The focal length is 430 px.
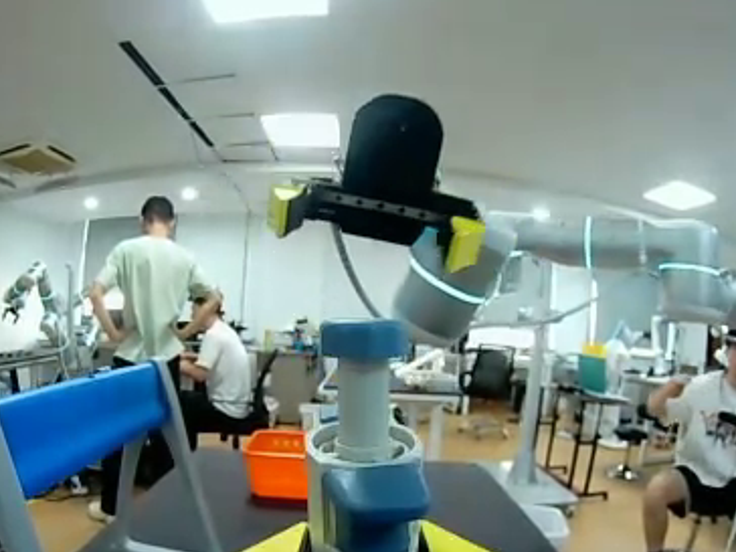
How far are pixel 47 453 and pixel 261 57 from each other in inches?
102.12

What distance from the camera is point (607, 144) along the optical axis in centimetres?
304.0

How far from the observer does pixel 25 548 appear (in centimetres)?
15.3

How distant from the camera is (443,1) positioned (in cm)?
178.1

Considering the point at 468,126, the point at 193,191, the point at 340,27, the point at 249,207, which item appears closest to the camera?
the point at 340,27

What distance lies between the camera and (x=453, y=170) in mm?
4251

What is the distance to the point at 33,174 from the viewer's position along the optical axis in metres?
3.490

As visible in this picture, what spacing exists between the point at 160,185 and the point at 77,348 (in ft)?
7.589

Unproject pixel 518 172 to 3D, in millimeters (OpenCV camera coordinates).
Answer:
(1491, -1085, 4069)

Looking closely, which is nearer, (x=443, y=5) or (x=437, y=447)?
(x=443, y=5)

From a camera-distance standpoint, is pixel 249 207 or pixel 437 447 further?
pixel 249 207

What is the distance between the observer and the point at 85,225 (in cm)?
557.7

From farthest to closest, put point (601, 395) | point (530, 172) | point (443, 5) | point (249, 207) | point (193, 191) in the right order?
point (249, 207), point (193, 191), point (530, 172), point (601, 395), point (443, 5)

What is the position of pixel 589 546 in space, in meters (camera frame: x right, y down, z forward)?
(1.199, 1.355, 1.705)

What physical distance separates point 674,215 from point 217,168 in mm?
5224

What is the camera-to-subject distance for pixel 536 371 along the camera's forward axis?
2.585 m

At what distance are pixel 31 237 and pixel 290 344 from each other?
3982 millimetres

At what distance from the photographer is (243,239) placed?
5.645 meters

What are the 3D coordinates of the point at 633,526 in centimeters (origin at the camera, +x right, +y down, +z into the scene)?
(164.4, 140.9, 189.5)

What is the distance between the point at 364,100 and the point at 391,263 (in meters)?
3.055

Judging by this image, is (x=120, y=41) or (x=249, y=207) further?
(x=249, y=207)

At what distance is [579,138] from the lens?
3.065 meters

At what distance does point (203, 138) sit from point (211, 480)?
11.104ft
